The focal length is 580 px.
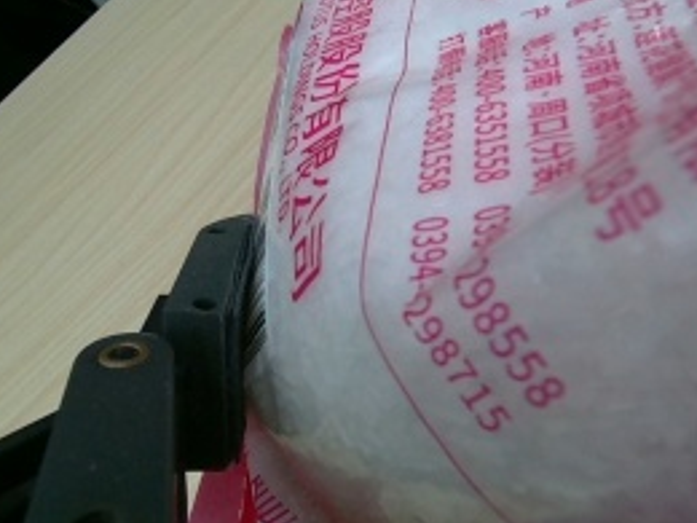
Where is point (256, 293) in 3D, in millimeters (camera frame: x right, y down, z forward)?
(-14, 5, 88)

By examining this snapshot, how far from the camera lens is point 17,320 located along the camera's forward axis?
0.280 meters

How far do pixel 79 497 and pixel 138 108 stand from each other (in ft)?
1.071

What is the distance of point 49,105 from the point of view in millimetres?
399

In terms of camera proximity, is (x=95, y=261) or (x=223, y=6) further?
(x=223, y=6)

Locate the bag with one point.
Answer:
[577,253]

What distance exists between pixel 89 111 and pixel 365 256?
1.168ft

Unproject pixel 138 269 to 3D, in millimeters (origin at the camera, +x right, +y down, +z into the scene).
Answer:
(-95, 4, 258)

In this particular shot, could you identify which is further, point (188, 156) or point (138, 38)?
point (138, 38)

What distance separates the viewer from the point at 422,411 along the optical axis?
6.4 cm

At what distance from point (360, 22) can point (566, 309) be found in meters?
0.062

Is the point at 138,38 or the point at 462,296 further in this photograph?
the point at 138,38

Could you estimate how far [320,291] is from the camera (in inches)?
2.80

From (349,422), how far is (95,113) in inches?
13.81

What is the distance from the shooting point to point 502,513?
65 millimetres

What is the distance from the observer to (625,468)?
0.059 metres

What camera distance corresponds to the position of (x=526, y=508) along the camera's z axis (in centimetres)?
6.4

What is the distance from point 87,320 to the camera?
0.840 feet
